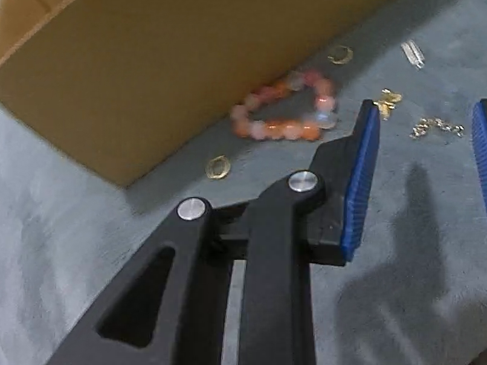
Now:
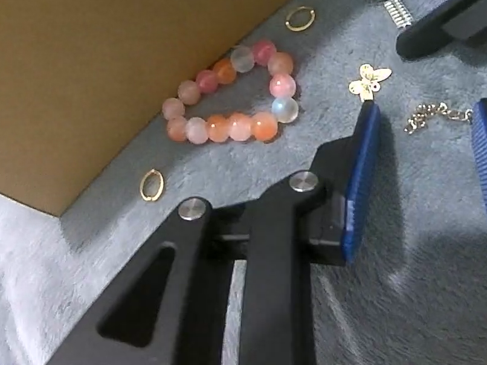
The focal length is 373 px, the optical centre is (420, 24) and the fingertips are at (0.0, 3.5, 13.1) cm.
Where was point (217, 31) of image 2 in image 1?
[274, 58]
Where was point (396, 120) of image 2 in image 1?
[403, 128]
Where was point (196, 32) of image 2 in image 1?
[256, 56]
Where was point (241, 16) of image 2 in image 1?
[294, 48]
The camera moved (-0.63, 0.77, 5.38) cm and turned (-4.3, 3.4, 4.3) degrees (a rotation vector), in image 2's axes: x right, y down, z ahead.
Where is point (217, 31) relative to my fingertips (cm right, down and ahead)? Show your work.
Same point in image 1: (274, 58)
Lens distortion: too large to triangulate
Depth by eye ≈ 12.7 cm
Right of the camera ≈ -7.8 cm
Down from the camera ≈ 0.3 cm
Offset = (right, down, depth) − fingertips = (-7.8, 0.3, 12.7) − (0.0, 3.5, 13.1) = (-7.8, -3.2, -0.4) cm
Would closing now pinch that exact spot? no
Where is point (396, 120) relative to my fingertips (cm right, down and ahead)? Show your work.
Same point in image 1: (403, 128)
Lens distortion: too large to triangulate
Depth by eye ≈ 11.8 cm
Right of the camera = (x − centre x) × depth ÷ focal length = (396 − 420) × 11.8 ÷ 373 = -0.8 cm
Down from the camera = (y − centre y) × depth ÷ focal length = (120 − 24) × 11.8 ÷ 373 = 3.0 cm
Offset = (right, down, depth) − fingertips = (-0.8, 3.0, 11.8) − (0.0, 3.5, 13.1) = (-0.8, -0.5, -1.3) cm
Would closing now pinch that exact spot? yes
